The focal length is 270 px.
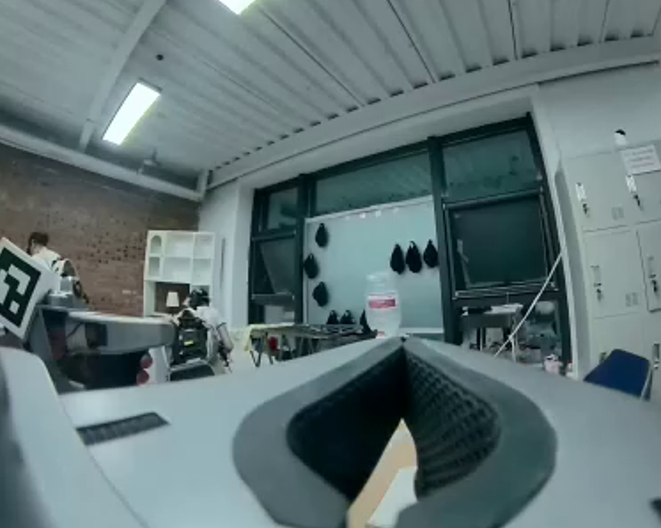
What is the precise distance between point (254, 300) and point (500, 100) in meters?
3.76

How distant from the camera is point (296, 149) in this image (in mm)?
2957

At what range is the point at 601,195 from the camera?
0.88 metres

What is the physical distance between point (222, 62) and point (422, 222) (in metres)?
2.26

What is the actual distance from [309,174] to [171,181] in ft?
7.41

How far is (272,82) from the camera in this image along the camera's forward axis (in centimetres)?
209.1

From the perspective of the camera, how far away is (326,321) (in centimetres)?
306.8

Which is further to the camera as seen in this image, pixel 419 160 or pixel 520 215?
pixel 419 160

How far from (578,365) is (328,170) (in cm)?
312.0

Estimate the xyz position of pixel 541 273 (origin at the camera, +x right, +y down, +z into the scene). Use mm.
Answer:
(1735, 157, 1810)

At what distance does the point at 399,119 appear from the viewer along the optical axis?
217.5cm

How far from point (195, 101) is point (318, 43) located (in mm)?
1468

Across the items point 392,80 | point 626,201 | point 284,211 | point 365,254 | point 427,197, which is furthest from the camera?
point 284,211

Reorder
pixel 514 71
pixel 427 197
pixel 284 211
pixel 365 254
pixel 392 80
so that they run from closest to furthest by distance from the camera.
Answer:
pixel 514 71 < pixel 392 80 < pixel 427 197 < pixel 365 254 < pixel 284 211

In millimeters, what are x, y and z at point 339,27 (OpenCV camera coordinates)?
(-41, -1615, 1442)

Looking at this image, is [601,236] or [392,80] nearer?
[601,236]

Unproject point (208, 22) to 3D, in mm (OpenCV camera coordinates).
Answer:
(-993, -1597, 1430)

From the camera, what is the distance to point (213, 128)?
9.402 ft

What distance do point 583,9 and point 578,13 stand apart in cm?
4.9

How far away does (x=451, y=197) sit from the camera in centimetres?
213.2

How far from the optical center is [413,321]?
2.43 meters

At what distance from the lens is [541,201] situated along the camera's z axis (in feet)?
5.38

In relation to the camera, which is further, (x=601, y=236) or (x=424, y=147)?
(x=424, y=147)
